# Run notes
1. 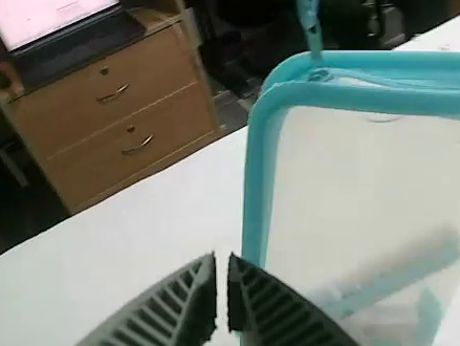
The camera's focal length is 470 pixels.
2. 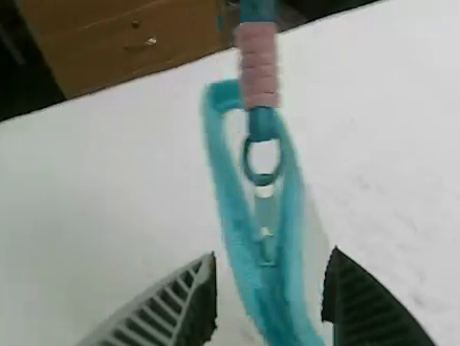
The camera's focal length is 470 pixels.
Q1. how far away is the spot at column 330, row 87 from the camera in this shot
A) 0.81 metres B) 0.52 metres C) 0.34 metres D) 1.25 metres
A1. B

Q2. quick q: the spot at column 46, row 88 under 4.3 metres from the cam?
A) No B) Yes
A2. B

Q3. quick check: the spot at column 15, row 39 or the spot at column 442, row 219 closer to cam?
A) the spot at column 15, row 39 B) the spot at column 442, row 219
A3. B

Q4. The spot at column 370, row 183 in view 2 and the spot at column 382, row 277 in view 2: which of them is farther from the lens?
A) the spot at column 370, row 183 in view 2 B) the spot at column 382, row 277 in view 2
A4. A

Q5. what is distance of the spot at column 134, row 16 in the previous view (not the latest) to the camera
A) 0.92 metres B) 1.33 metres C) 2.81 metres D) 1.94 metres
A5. B

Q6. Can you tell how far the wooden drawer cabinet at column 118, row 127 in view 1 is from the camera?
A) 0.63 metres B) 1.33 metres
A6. B

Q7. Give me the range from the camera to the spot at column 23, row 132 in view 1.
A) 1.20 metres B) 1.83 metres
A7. A

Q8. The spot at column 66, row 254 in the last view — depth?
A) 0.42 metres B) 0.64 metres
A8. A

